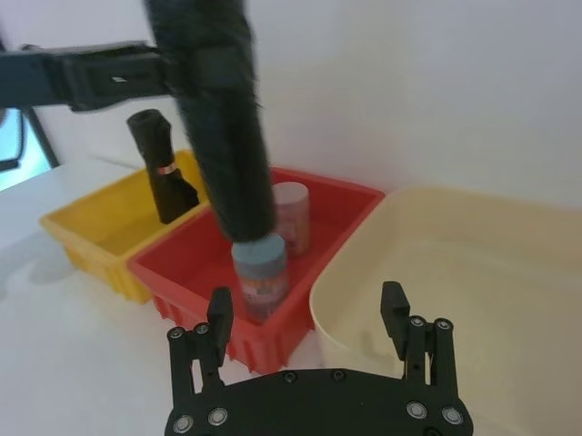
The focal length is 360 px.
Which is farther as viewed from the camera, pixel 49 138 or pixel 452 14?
pixel 49 138

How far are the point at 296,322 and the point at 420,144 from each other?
0.24 metres

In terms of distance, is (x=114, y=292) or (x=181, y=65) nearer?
(x=181, y=65)

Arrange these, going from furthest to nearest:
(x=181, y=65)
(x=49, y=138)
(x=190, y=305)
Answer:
(x=49, y=138) → (x=190, y=305) → (x=181, y=65)

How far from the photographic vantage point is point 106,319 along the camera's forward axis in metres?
0.39

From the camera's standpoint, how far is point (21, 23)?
69.5 cm

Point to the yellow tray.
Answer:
[82, 235]

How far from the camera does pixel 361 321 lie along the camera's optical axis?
0.36 metres

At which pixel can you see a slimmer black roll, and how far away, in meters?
[160, 168], 0.480 meters

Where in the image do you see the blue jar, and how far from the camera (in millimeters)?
(260, 272), 319 millimeters

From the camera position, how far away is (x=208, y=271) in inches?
17.12

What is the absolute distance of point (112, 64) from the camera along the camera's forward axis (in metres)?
0.16

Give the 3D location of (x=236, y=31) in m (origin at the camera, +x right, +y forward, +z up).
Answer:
(-0.024, 0.155, 0.082)

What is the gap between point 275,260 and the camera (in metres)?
0.32

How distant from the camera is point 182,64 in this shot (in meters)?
0.15

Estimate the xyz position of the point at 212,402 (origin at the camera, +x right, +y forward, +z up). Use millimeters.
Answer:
(-23, 104, -54)

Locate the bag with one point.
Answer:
(218, 118)

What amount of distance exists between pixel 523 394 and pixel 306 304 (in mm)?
188

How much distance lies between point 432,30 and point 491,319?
282mm

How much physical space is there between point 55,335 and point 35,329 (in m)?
0.03

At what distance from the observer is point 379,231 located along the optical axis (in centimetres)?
39.8
